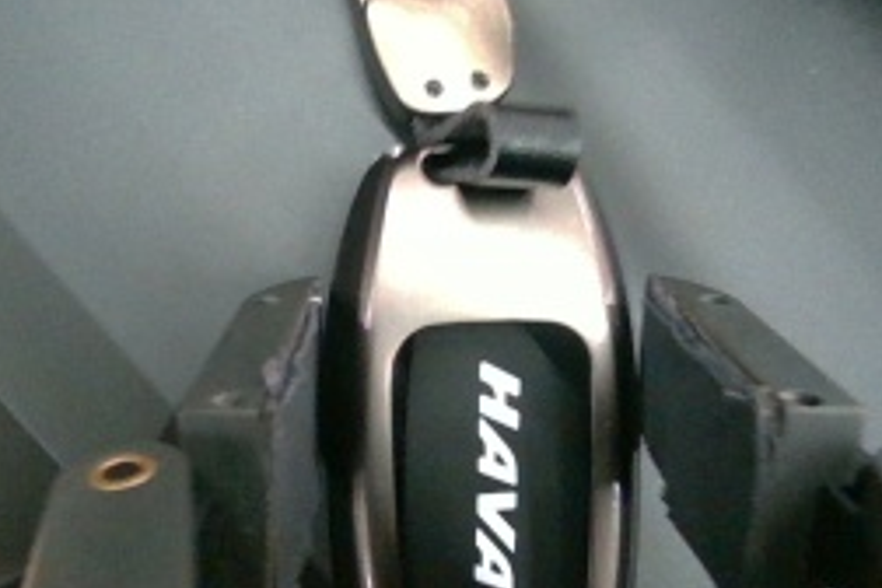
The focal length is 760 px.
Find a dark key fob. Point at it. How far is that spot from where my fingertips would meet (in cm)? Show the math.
Where the fingertips would meet: pixel (479, 337), depth: about 11.2 cm
Dark key fob: pixel (477, 421), depth: about 8.6 cm
Ahead = object depth - fingertip depth = 8.6 - 11.2 = -2.6 cm
Right of the fingertips: about -0.2 cm
Down from the fingertips: about 0.8 cm
Straight-line distance = sqrt(ahead^2 + right^2 + down^2) = sqrt((-2.6)^2 + (-0.2)^2 + 0.8^2) = 2.7 cm
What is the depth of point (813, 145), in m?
0.122
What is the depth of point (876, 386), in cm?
12.1
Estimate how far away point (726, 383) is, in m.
0.072
